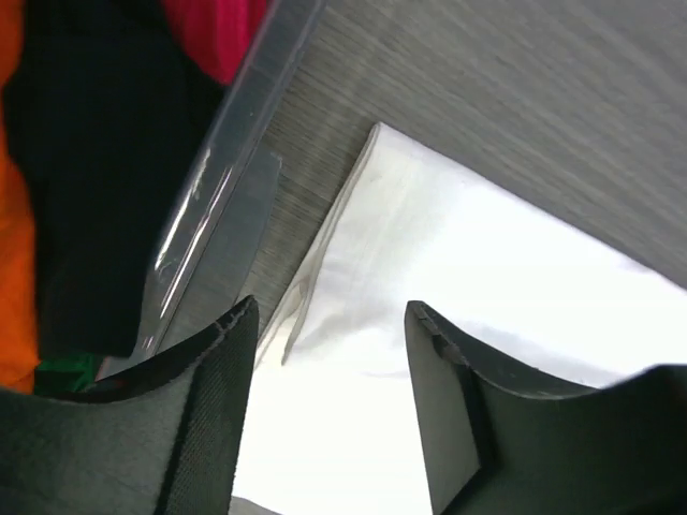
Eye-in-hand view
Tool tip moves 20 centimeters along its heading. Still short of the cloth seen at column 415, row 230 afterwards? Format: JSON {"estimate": false}
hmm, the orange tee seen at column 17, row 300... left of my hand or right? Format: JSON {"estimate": "left"}
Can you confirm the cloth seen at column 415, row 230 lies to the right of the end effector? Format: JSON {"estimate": true}
